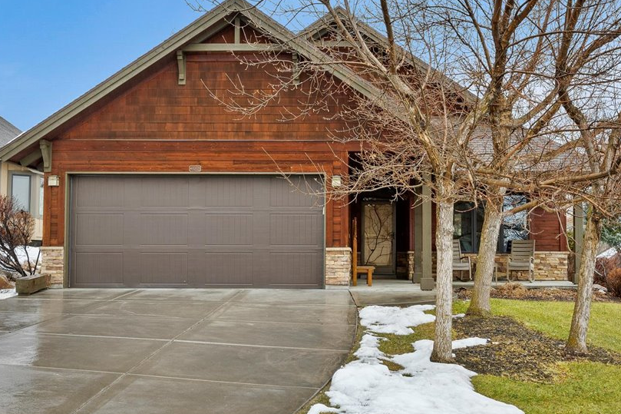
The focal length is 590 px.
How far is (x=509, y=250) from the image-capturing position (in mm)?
15332

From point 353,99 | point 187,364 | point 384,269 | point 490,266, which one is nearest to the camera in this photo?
point 187,364

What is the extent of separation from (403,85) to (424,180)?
4.46 ft

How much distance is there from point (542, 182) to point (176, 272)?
9.48 meters

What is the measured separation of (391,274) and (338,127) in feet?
15.7

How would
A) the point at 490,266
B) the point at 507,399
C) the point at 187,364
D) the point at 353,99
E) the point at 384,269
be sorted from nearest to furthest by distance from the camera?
1. the point at 507,399
2. the point at 187,364
3. the point at 490,266
4. the point at 353,99
5. the point at 384,269

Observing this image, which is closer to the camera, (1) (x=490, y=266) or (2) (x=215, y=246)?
(1) (x=490, y=266)

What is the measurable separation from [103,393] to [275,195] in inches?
313

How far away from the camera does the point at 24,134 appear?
517 inches

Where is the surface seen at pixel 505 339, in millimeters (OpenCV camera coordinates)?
(2704, 1828, 8076)

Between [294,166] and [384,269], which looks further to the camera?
[384,269]

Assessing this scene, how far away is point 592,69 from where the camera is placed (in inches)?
272

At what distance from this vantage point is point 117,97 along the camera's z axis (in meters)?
13.6

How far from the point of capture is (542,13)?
7769 millimetres

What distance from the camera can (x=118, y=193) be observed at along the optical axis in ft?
45.4

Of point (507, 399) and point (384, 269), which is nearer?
point (507, 399)

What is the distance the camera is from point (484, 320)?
9022mm

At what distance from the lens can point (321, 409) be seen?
5514 millimetres

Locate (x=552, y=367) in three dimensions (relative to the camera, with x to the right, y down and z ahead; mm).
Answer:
(2934, 1945, 7045)

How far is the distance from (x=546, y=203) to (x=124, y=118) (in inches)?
381

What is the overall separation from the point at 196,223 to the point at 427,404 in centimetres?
905

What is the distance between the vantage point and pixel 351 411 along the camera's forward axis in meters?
5.46

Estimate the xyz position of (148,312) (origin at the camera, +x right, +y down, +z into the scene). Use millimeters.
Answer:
(-2833, 1845, 10556)
